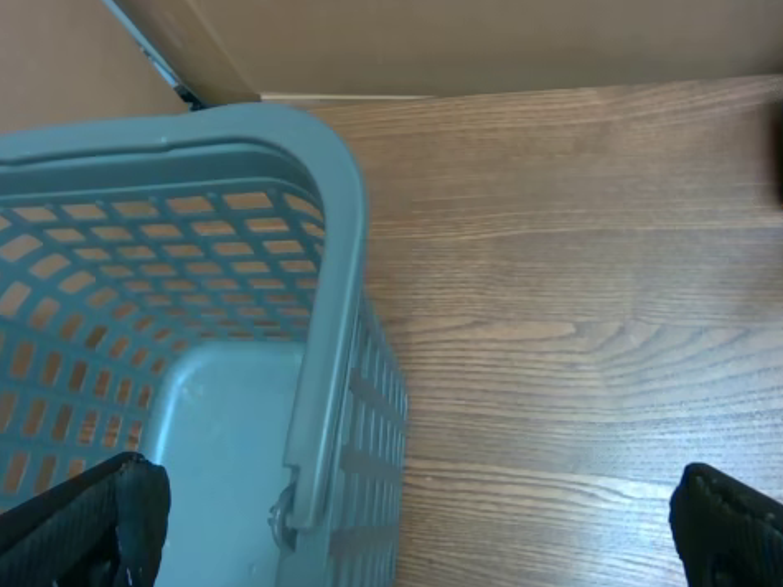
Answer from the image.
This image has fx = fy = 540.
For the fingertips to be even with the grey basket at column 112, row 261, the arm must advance 10 inches.
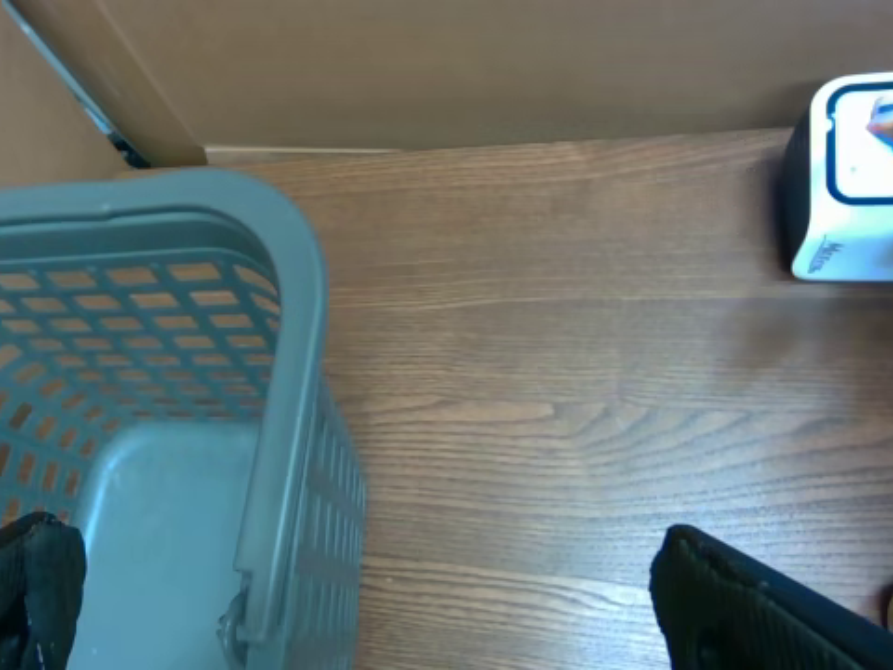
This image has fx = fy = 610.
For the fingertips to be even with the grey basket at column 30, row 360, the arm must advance 11 inches.
